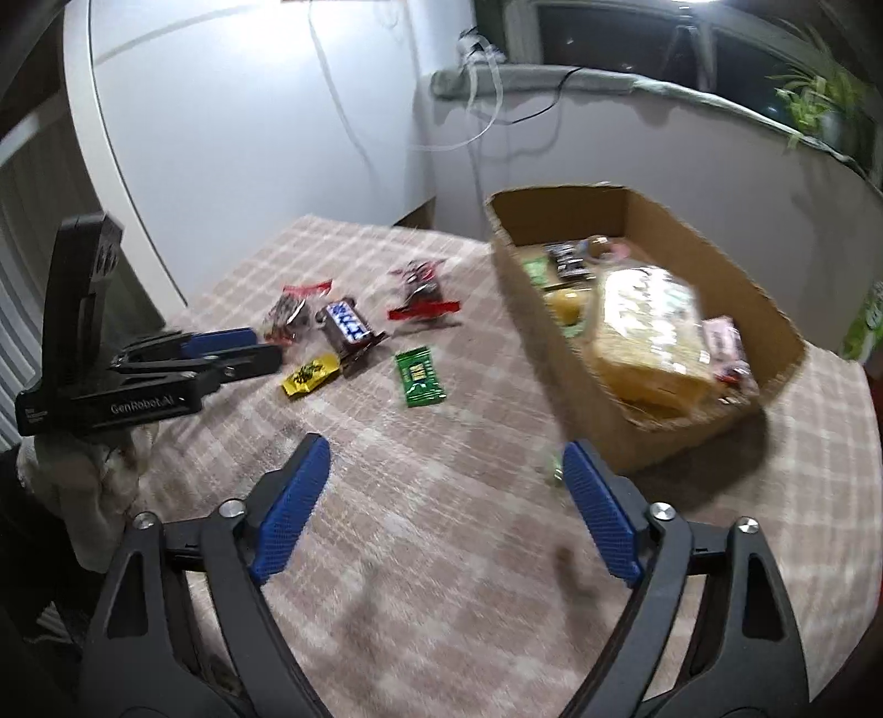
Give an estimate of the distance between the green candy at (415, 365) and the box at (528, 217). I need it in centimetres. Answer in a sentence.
The distance separating the green candy at (415, 365) and the box at (528, 217) is roughly 18.7 centimetres.
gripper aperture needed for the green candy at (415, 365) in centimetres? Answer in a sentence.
Side to side, the width of the green candy at (415, 365) is about 2.2 centimetres.
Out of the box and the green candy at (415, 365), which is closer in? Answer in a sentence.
Between the box and the green candy at (415, 365), the one closer to the camera is the green candy.
